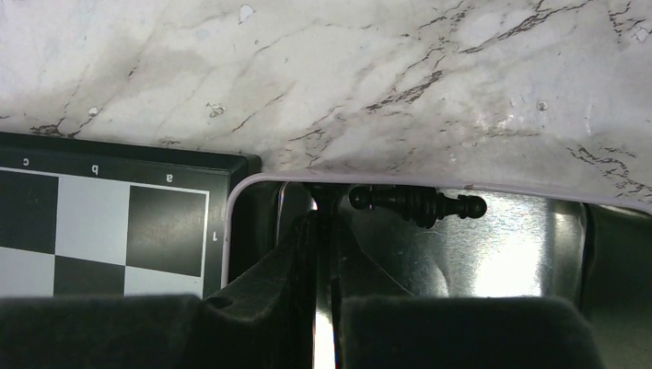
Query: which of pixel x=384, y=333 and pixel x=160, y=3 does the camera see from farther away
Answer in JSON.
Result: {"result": "pixel x=160, y=3"}
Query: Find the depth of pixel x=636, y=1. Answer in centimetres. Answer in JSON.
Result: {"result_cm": 13.1}
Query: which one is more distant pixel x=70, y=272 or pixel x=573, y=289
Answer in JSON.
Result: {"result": "pixel x=70, y=272"}
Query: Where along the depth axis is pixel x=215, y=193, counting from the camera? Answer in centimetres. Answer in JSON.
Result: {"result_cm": 14.8}
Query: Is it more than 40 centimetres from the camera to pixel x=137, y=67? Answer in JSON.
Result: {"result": false}
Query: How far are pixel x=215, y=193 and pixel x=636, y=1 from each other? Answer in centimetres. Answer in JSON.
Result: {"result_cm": 16.3}
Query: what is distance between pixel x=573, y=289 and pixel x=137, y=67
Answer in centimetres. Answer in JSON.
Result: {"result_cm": 19.1}
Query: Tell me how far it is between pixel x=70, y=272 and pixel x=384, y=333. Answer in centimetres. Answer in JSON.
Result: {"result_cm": 17.0}
